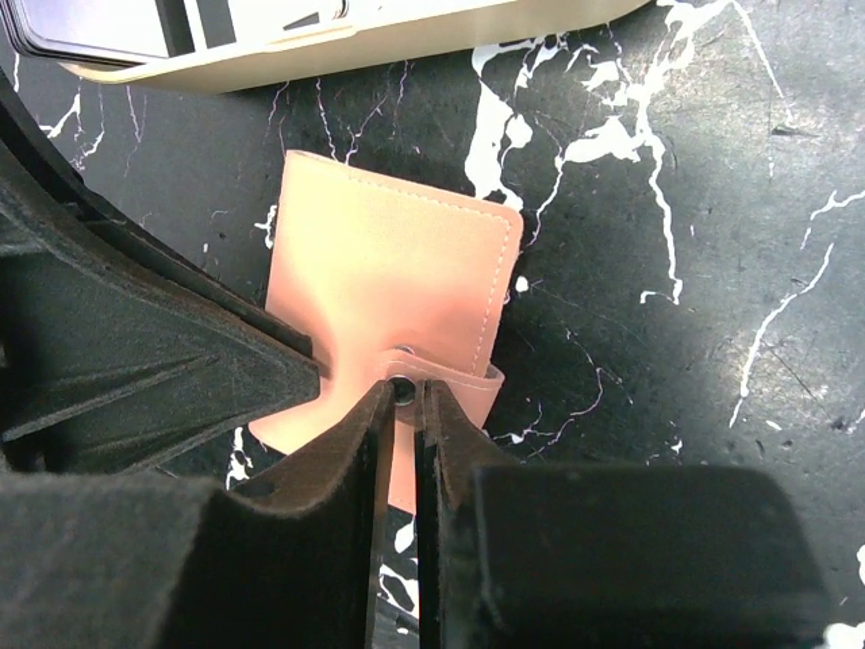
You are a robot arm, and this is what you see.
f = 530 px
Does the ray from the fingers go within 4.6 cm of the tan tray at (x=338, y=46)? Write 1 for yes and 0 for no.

0

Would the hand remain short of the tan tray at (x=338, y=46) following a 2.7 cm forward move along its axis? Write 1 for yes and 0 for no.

1

